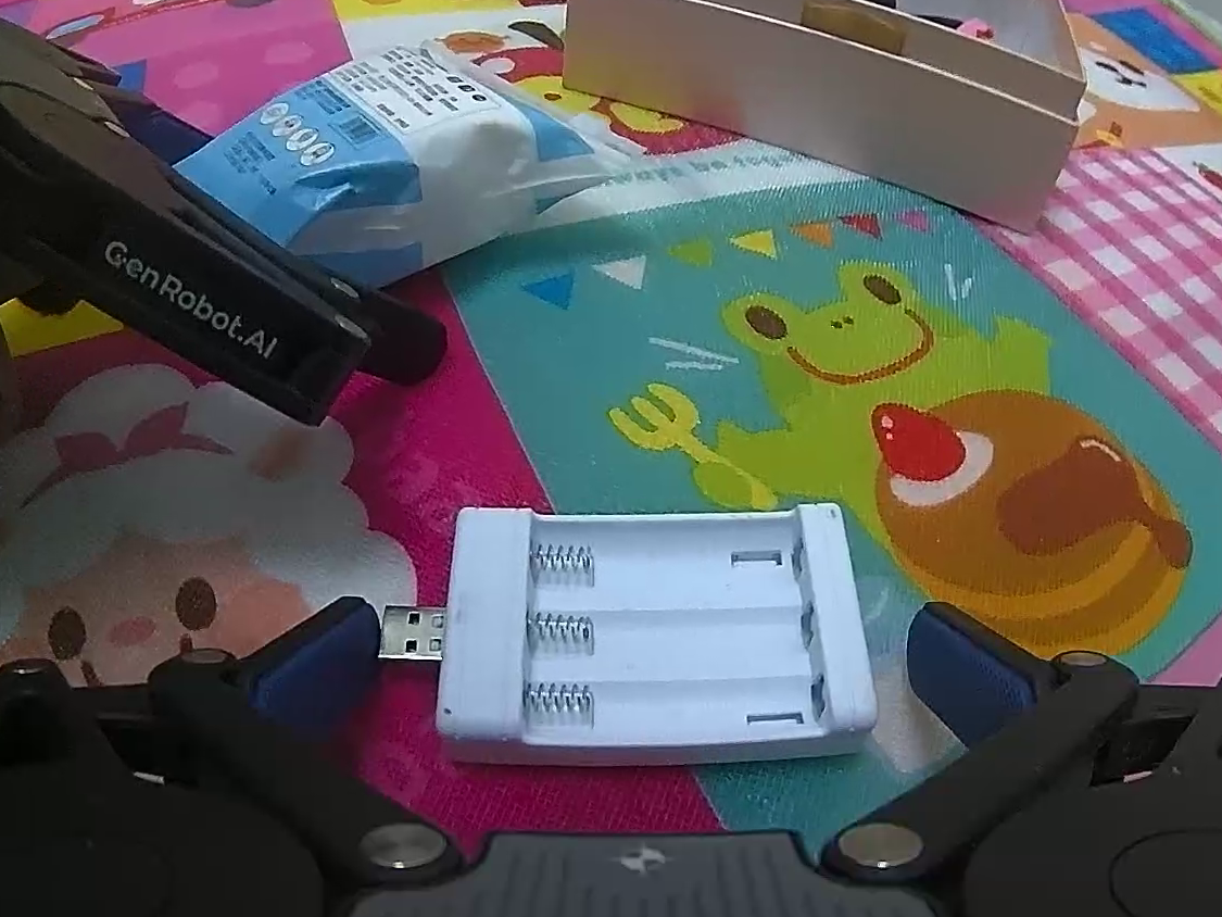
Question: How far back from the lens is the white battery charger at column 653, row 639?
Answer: The white battery charger at column 653, row 639 sits about 127 millimetres away.

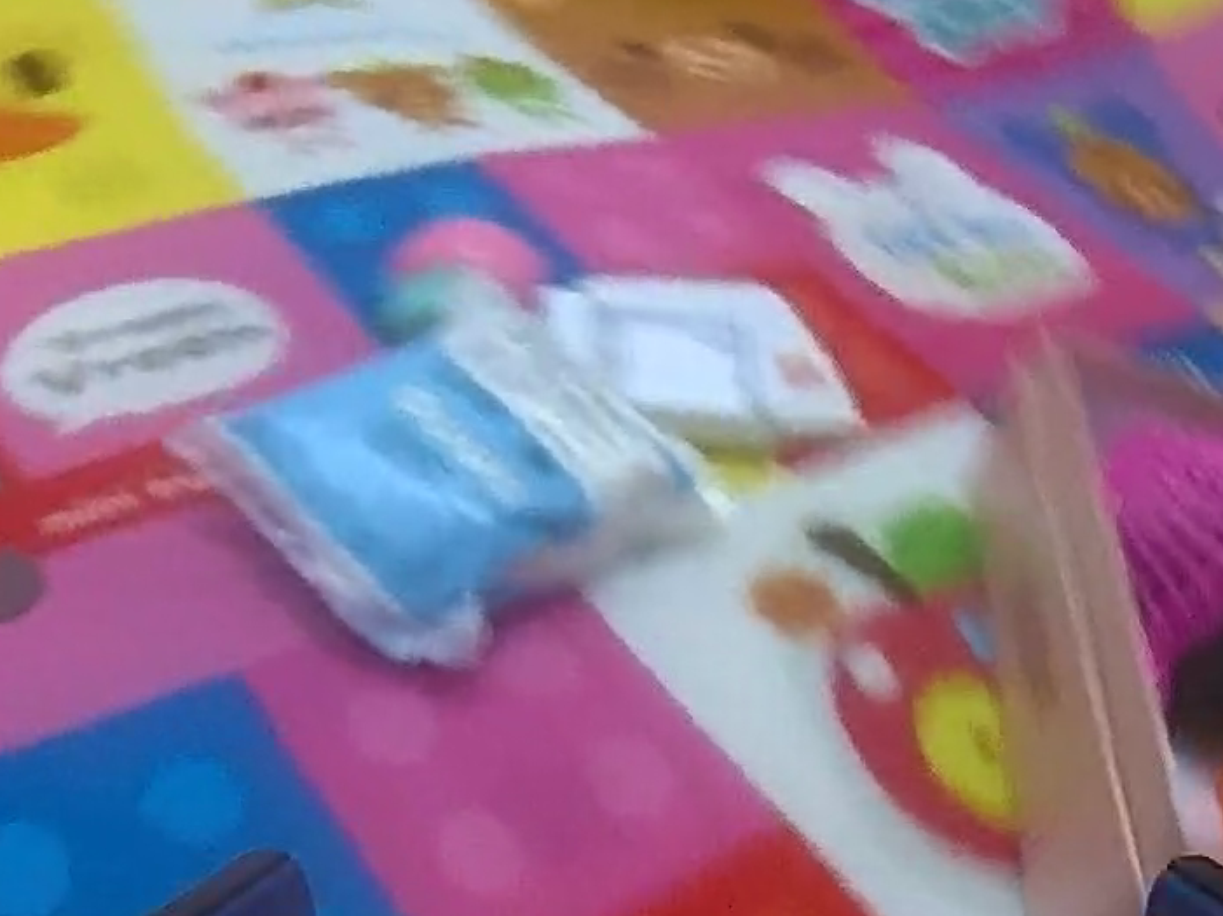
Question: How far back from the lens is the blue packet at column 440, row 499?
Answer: The blue packet at column 440, row 499 sits about 304 millimetres away.

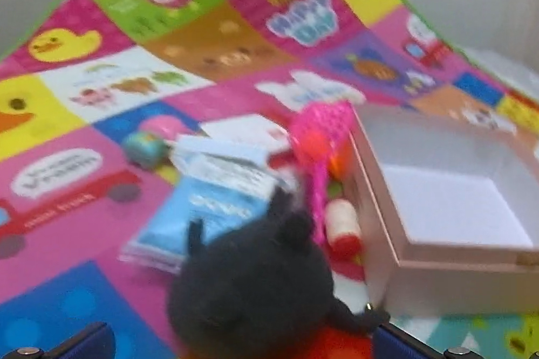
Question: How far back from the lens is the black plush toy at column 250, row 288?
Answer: The black plush toy at column 250, row 288 sits about 188 millimetres away.

